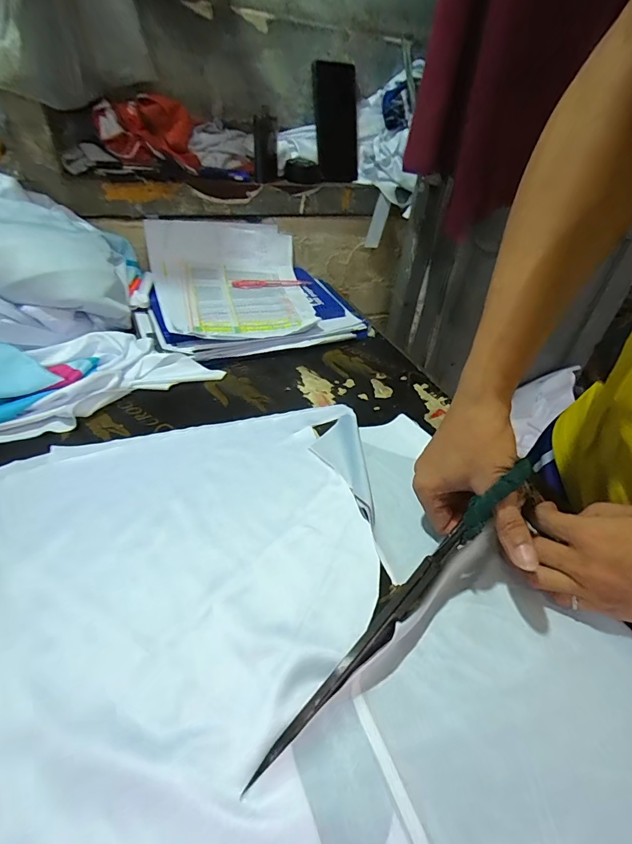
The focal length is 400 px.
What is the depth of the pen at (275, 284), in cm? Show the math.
Opposite edges: (231, 284), (308, 284)
Actual span across the line of sight ≈ 13.3 cm
Apparent span = 308 - 231 = 77 px
Depth = focal length * actual span / apparent span = 400 * 13.3 / 77 = 69.1 cm
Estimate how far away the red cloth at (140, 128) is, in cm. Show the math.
Opposite edges: (92, 111), (196, 124)
Actual span across the line of sight ≈ 15.5 cm
Apparent span = sqrt((196 - 92)^2 + (124 - 111)^2) = 105 px
Depth = focal length * actual span / apparent span = 400 * 15.5 / 105 = 59.0 cm
